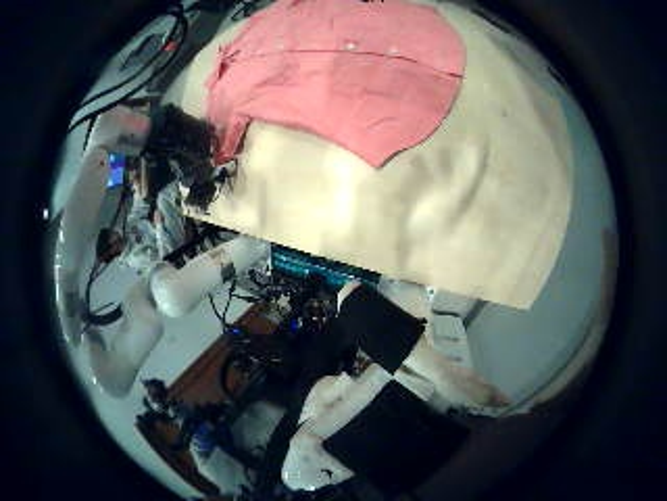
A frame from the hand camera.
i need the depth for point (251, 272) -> 0.490 meters
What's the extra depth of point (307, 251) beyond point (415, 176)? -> 0.135 meters
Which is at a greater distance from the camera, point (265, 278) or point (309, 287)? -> point (265, 278)
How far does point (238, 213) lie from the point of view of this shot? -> 0.392 meters
